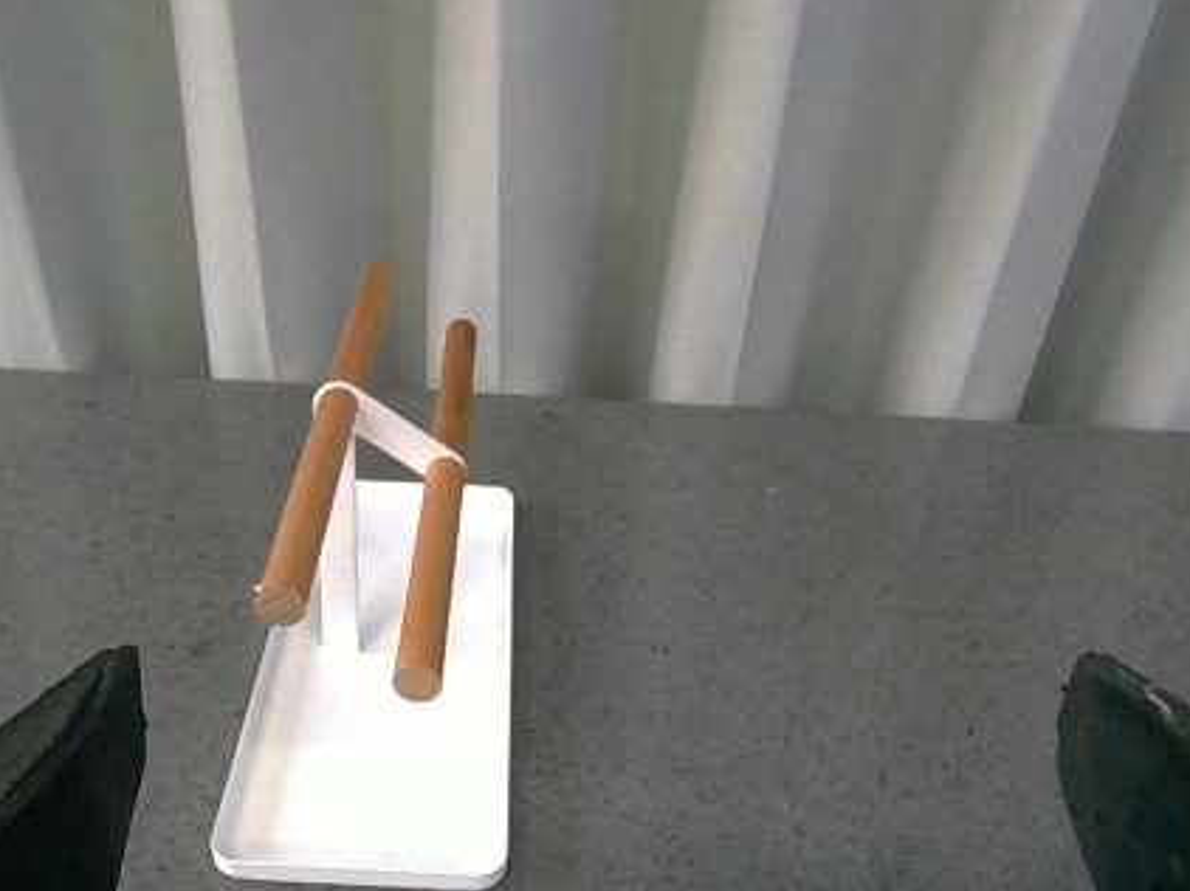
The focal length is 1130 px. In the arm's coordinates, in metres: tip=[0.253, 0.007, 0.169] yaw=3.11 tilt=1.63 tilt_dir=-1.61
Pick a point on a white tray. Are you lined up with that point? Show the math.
White tray: at (356, 782)
Where the gripper would land if it went straight down: below the image
Error right in the image ~ -0.051 m
Error up in the image ~ 0.255 m
Image right, in the arm's axes = (cos(yaw), sin(yaw)) = (cos(3.11), sin(3.11)) = (-1.000, 0.032)
Image up, in the arm's axes = (-sin(yaw), cos(yaw)) = (-0.032, -1.000)
Move = error right * image right + error up * image up = -0.051 * (-1.000, 0.032) + 0.255 * (-0.032, -1.000) = (0.043, -0.257) m
Target = tip + move = (0.253, 0.007) + (0.043, -0.257) = (0.296, -0.250) m
Distance to move = sqrt(0.043**2 + (-0.257)**2) = 0.261 m
Lined up (within 0.02 m)? 0.261 >= 0.02, so no
